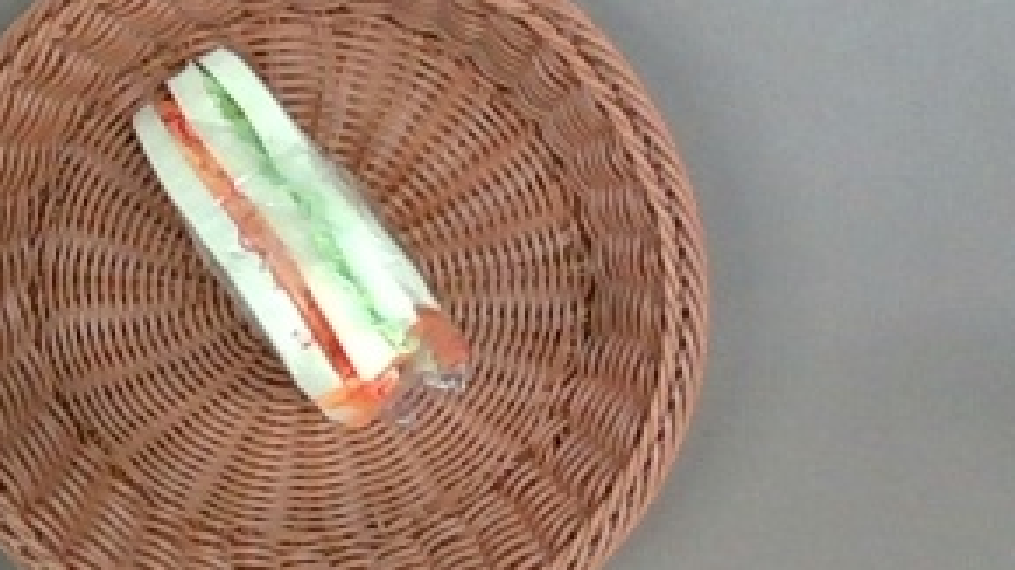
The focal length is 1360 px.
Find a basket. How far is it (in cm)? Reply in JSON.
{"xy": [54, 466], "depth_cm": 53.3}
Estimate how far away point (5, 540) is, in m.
0.513
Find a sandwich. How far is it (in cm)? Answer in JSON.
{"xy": [288, 239], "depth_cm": 44.0}
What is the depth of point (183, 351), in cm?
53.7
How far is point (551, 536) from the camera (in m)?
0.521
